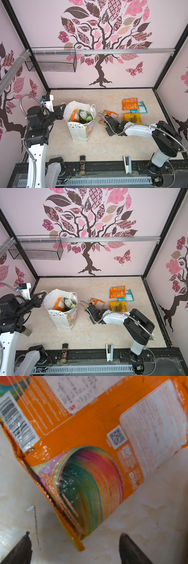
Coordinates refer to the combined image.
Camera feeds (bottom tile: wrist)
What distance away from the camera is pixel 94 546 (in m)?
0.124

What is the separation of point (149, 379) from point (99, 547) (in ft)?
0.428

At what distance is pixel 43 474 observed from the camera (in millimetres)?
80

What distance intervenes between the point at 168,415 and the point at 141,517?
8.8cm

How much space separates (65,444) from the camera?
81 millimetres

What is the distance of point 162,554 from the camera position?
0.148 m

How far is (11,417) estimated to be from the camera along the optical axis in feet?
0.250

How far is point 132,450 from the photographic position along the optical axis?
0.098m

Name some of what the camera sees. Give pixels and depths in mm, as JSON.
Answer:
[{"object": "orange packet", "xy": [95, 433], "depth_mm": 87}]

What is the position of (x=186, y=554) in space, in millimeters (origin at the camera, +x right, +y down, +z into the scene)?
(93, 81, 158)

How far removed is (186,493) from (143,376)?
0.398 feet

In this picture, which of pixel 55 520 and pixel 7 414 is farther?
pixel 55 520

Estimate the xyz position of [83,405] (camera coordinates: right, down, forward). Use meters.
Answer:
(-0.007, -0.038, 0.083)

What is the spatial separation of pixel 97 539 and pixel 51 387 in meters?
0.119

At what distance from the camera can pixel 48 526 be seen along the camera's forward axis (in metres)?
0.111

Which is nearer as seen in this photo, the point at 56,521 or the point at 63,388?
the point at 63,388

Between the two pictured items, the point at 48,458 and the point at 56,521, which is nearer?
the point at 48,458

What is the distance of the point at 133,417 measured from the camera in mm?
95
